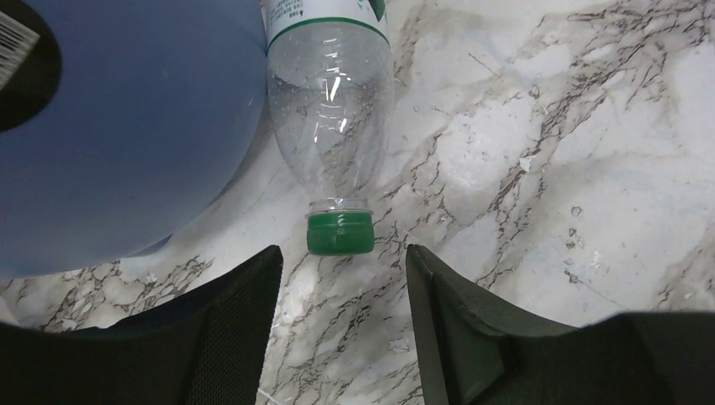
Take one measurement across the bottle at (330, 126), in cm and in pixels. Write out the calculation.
True span ≈ 5.4 cm
Edge pixels: (275, 128), (386, 125)
Apparent span = √((386 − 275)² + (128 − 125)²) = 111 px
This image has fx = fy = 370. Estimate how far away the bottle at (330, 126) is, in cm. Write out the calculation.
Depth = focal length × true span / apparent span = 370 × 5.4 / 111 = 18.0 cm
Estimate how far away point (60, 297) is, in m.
0.215
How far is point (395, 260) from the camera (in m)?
0.203
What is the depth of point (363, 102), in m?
0.173
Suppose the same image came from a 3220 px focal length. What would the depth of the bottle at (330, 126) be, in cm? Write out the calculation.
Depth = focal length × true span / apparent span = 3220 × 5.4 / 111 = 156.6 cm
